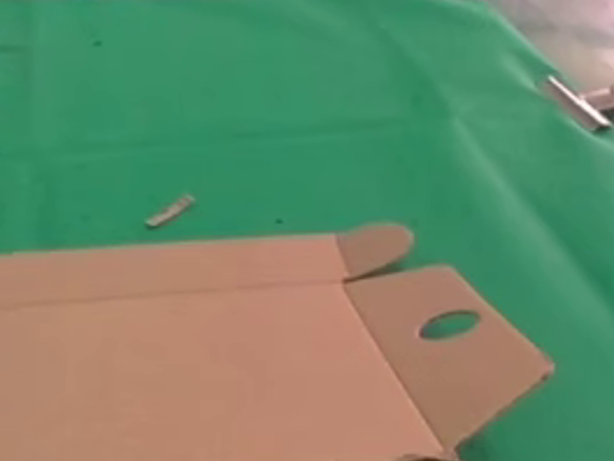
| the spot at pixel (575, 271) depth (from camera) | 46.4 cm. |
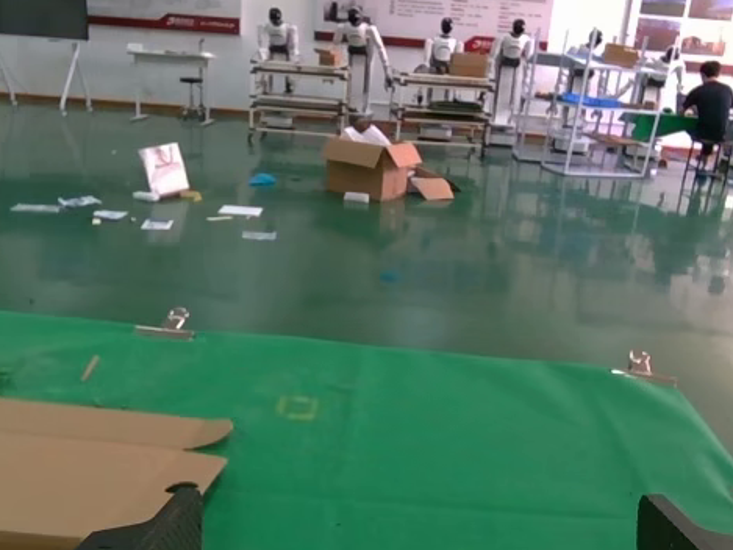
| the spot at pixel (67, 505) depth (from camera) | 43.7 cm. |
